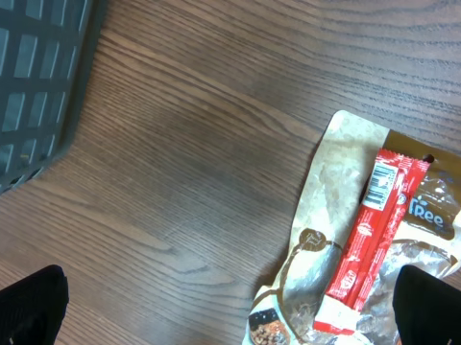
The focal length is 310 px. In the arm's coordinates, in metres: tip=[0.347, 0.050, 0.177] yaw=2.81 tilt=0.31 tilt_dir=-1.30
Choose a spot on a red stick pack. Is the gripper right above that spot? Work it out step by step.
Red stick pack: pixel (398, 175)
Spot straight below the gripper: (262, 171)
Error right in the picture ≈ 0.096 m
Error up in the picture ≈ 0.009 m
Picture right, in the arm's axes = (cos(yaw), sin(yaw)) = (cos(2.81), sin(2.81)) = (-0.946, 0.326)
Picture up, in the arm's axes = (-sin(yaw), cos(yaw)) = (-0.326, -0.946)
Move = error right × picture right + error up × picture up = 0.096 × (-0.946, 0.326) + 0.009 × (-0.326, -0.946) = (-0.094, 0.023) m
Target = tip + move = (0.347, 0.050) + (-0.094, 0.023) = (0.253, 0.073) m
Distance to move = √((-0.094)² + 0.023²) = 0.097 m
Lined up (within 0.02 m)? 0.097 ≥ 0.02, so no
